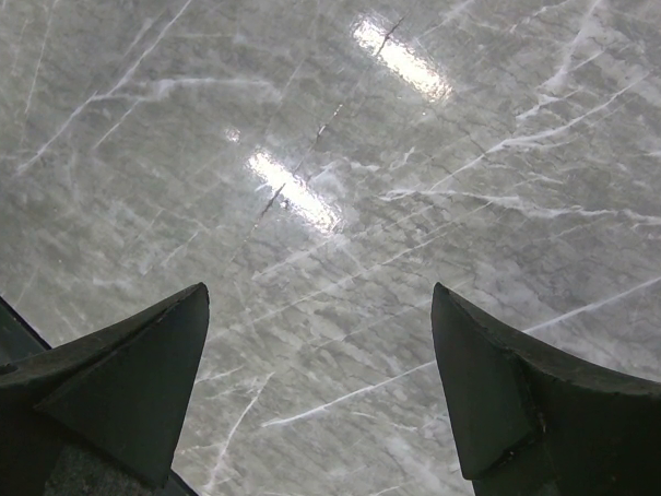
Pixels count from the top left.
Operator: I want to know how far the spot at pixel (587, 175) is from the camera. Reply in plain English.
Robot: Looking through the camera, the spot at pixel (587, 175) is about 23.2 centimetres away.
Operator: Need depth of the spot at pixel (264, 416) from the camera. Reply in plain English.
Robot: The spot at pixel (264, 416) has a depth from the camera of 33.3 centimetres.
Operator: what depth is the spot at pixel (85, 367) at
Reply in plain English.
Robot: Measured from the camera, the spot at pixel (85, 367) is 8.1 centimetres away.
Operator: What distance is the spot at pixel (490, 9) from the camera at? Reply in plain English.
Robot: In this image, the depth of the spot at pixel (490, 9) is roughly 23.0 centimetres.
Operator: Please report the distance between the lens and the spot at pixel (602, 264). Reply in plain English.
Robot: The spot at pixel (602, 264) is at a depth of 23.9 centimetres.
